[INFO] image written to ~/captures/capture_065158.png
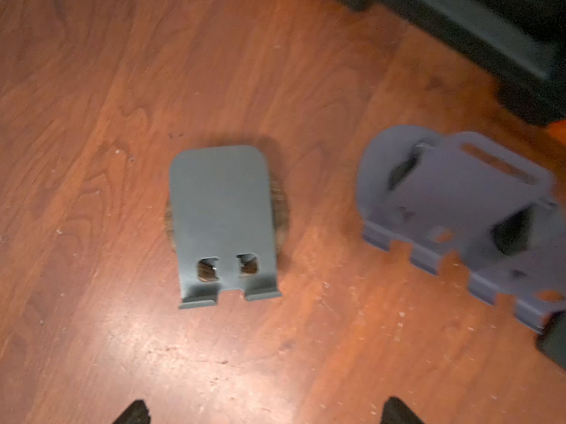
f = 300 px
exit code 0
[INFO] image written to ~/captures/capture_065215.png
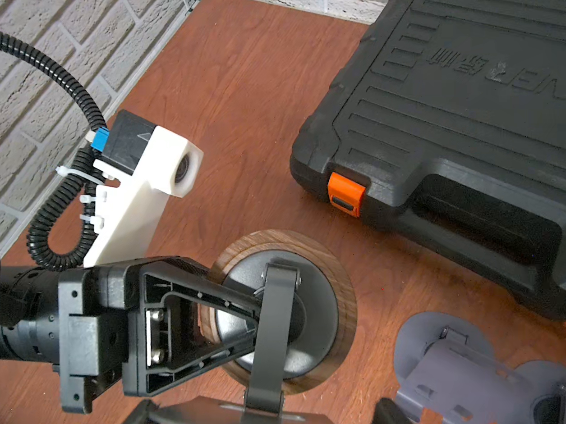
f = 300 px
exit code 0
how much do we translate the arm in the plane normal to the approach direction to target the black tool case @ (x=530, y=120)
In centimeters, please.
Roughly 22.2 cm to the right and 6.0 cm up.
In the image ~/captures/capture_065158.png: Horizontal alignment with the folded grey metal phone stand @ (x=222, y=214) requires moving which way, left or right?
Left, as far as I can tell.
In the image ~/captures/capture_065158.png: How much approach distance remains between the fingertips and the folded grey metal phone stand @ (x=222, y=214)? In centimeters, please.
13.3 cm in the pointing direction.
